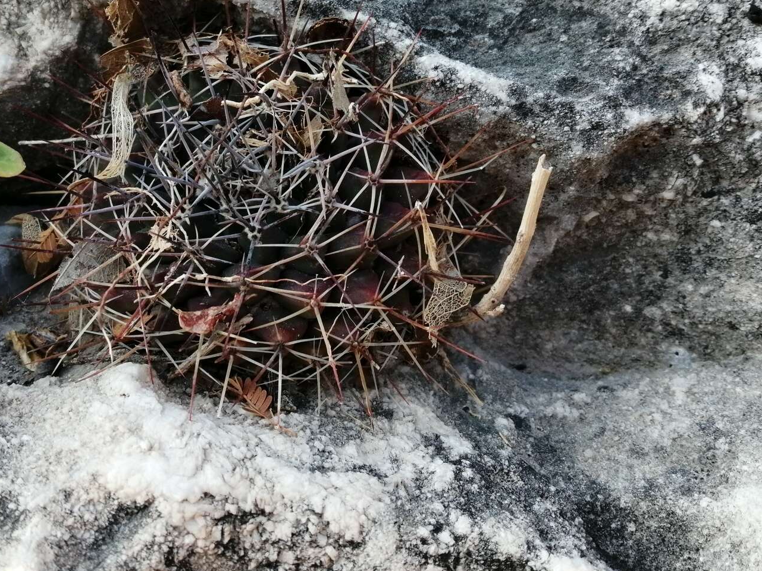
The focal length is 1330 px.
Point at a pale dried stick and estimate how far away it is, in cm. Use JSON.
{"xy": [519, 245], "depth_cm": 29.6}
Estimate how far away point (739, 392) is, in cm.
31.5
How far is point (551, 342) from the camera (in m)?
0.344
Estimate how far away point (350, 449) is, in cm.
29.3
